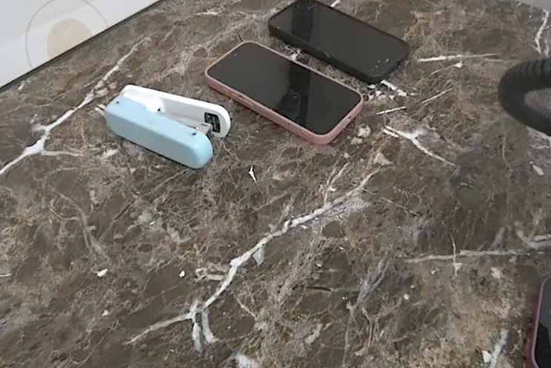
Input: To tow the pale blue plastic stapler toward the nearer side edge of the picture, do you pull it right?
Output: no
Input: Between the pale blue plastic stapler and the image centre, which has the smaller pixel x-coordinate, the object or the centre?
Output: the object
